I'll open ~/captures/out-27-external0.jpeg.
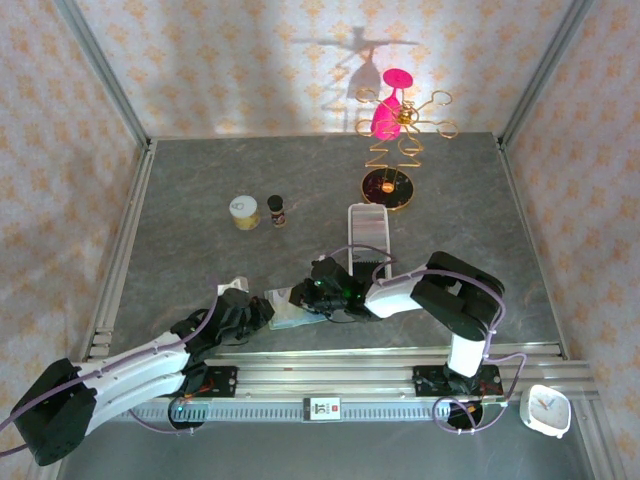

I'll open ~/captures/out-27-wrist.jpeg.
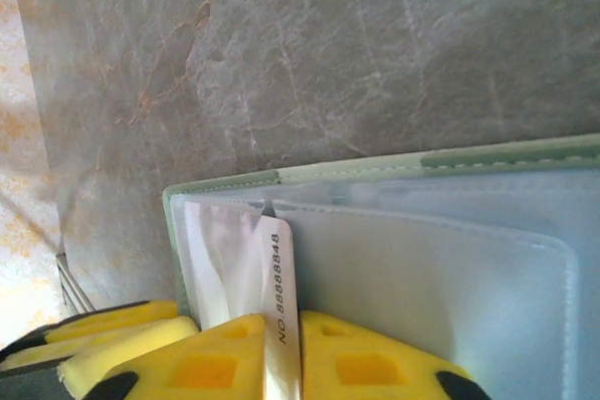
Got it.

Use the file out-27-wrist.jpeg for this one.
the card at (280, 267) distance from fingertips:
1.8 cm.
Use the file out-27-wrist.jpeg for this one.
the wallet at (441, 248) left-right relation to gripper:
Right.
